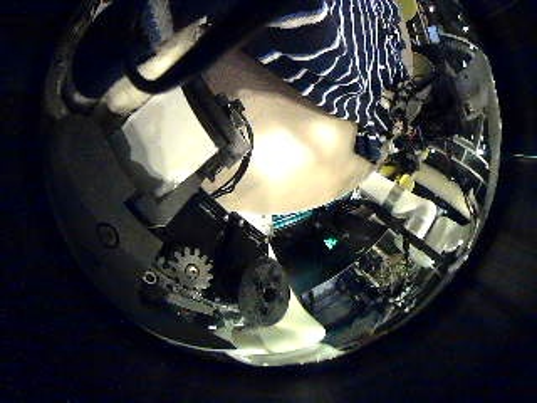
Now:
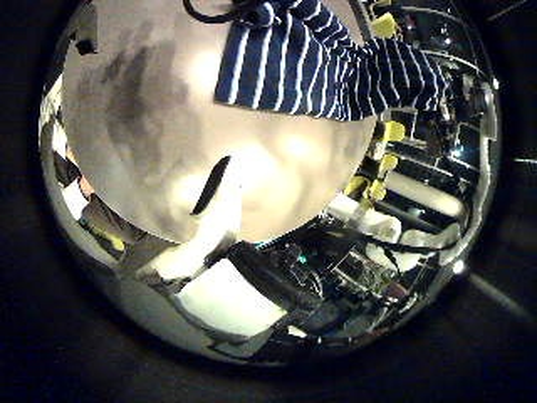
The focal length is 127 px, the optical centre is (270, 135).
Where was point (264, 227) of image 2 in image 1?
[297, 194]
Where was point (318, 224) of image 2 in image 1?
[349, 205]
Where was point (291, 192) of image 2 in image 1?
[329, 152]
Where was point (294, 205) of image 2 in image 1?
[331, 171]
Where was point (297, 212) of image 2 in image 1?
[334, 181]
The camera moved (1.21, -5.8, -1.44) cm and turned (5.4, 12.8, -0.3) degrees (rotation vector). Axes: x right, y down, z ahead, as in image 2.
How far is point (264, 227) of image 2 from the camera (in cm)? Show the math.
Match in image 1: (297, 194)
Lens distortion: too large to triangulate
Estimated depth ≈ 20.9 cm
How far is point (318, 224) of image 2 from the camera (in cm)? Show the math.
Match in image 1: (349, 205)
Lens distortion: too large to triangulate
Estimated depth ≈ 46.5 cm
